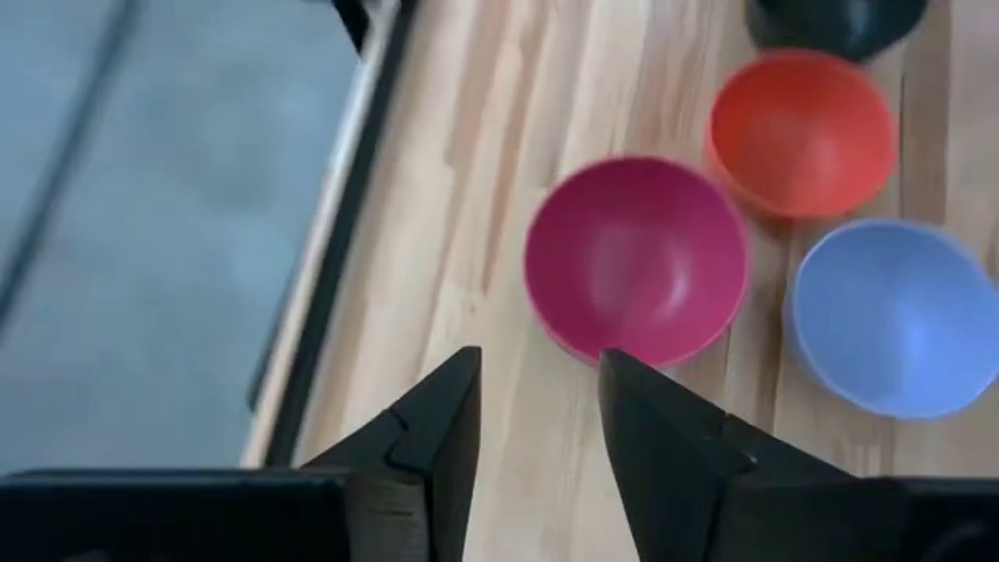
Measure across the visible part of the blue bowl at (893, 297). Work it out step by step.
Physical size ≈ 15.0 cm
Edges: (891, 220), (891, 416)
Size in the image = 416 − 220 = 196 px
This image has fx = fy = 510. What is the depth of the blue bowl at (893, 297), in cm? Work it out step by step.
Distance from the camera = focal length × physical size / size in the image = 510 × 15.0 / 196 = 39.0 cm
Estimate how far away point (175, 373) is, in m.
1.399
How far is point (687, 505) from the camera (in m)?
0.066
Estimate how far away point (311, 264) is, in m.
0.490
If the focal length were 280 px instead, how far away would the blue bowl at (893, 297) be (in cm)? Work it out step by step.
Distance from the camera = focal length × physical size / size in the image = 280 × 15.0 / 196 = 21.4 cm
